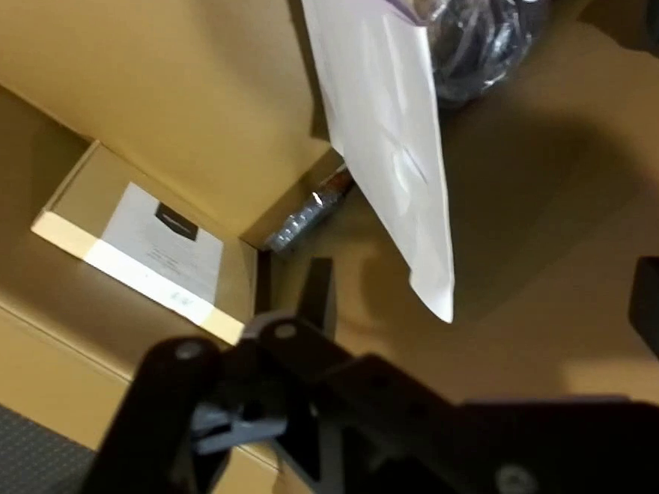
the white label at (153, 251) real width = 12.5cm.
